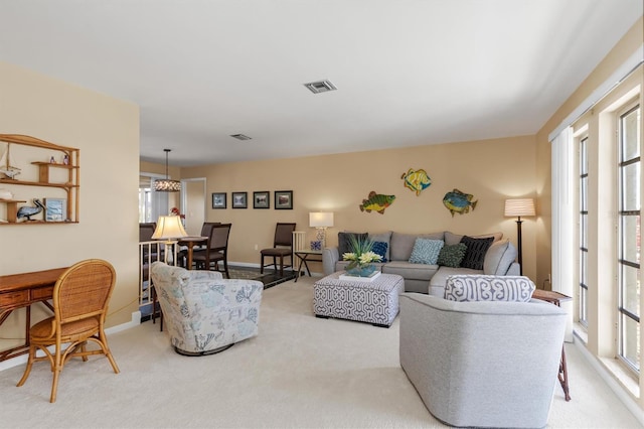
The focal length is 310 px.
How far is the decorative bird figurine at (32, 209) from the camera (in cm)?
275.4
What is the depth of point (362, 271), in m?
4.090
